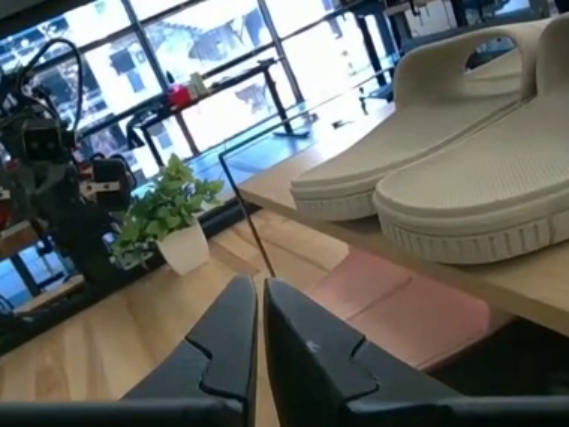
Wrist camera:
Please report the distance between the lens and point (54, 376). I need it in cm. Somewhere near 54.7 cm.
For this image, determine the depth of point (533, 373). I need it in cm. 30.1 cm from the camera.
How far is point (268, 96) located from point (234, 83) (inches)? Just about 11.0 in.
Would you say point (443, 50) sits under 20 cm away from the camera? no
